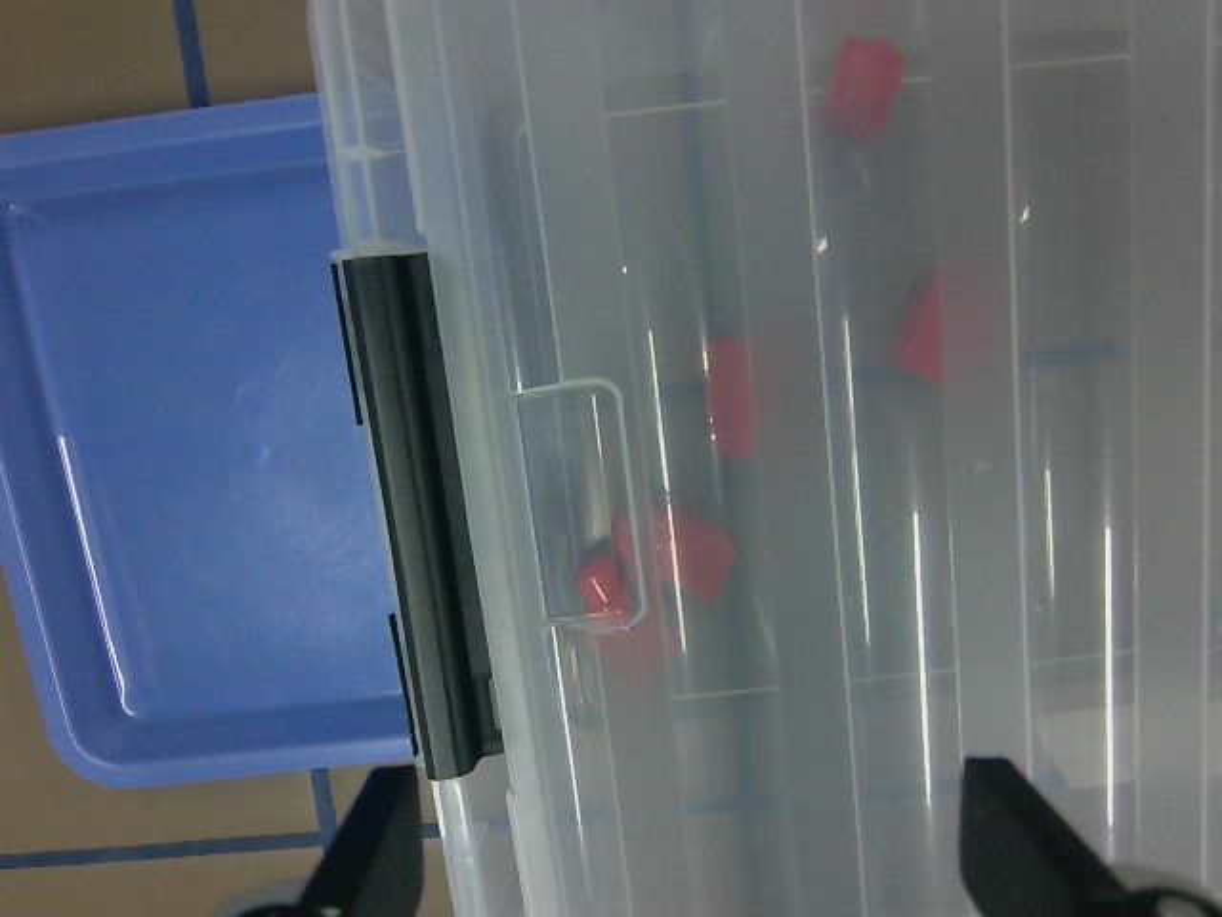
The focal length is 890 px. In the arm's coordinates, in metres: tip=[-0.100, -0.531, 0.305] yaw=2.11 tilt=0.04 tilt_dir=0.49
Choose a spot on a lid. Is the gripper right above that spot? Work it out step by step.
Lid: at (193, 554)
Spot straight below the gripper: (645, 487)
Offset right in the picture ≈ -0.236 m
Offset up in the picture ≈ -0.031 m
Picture right, in the arm's axes = (cos(yaw), sin(yaw)) = (cos(2.11), sin(2.11)) = (-0.513, 0.858)
Picture up, in the arm's axes = (-sin(yaw), cos(yaw)) = (-0.858, -0.513)
Move = offset right * picture right + offset up * picture up = -0.236 * (-0.513, 0.858) + (-0.031) * (-0.858, -0.513) = (0.148, -0.187) m
Target = tip + move = (-0.100, -0.531) + (0.148, -0.187) = (0.048, -0.718) m
Distance to move = sqrt(0.148^2 + (-0.187)^2) = 0.238 m
Lined up (within 0.02 m)? 0.238 >= 0.02, so no
